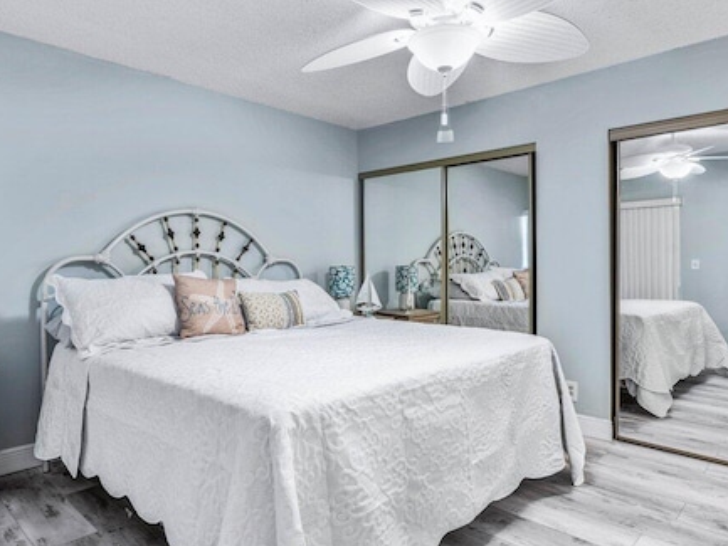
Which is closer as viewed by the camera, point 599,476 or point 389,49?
point 389,49

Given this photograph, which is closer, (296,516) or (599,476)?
(296,516)

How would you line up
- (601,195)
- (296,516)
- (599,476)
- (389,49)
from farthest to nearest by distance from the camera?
(601,195) → (599,476) → (389,49) → (296,516)

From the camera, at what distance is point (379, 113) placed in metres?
4.36

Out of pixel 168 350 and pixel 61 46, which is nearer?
pixel 168 350

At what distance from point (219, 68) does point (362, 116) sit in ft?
4.80

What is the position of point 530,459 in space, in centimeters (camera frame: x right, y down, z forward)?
(81, 91, 259)

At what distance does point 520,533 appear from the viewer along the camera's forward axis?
2.27m

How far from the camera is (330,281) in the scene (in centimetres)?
444

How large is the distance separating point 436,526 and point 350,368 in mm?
669

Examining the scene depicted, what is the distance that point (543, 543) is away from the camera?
7.19 feet

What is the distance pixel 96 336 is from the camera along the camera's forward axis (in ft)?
8.54

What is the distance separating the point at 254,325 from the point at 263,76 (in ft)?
5.45

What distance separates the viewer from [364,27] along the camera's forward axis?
271cm

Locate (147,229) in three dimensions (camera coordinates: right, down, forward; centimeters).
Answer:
(-142, -29, 343)

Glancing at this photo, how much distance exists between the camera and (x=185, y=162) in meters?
3.61

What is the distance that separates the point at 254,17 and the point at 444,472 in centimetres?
232

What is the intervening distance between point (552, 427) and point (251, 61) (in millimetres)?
2726

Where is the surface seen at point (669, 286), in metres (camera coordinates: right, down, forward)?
(1.86, 0.08, 3.19)

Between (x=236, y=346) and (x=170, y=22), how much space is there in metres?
1.71

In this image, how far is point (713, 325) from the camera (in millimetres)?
3078

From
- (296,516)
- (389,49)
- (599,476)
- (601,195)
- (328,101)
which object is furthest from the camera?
(328,101)

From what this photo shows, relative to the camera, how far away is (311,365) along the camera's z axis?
7.09 ft
